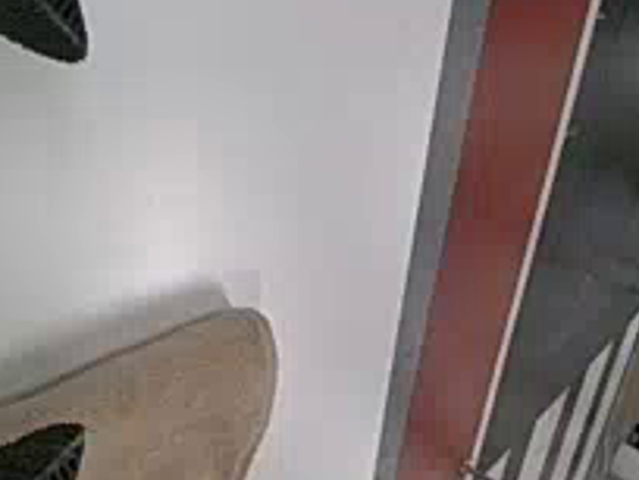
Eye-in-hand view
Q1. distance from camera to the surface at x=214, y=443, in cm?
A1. about 39.3 cm

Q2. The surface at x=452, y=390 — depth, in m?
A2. about 3.010 m

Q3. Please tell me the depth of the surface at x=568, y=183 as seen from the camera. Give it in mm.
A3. about 3196 mm

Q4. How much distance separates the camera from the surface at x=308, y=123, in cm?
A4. about 38.2 cm

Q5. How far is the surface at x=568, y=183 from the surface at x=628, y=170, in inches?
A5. about 37.3 in

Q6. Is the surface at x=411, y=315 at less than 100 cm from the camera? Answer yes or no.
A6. no

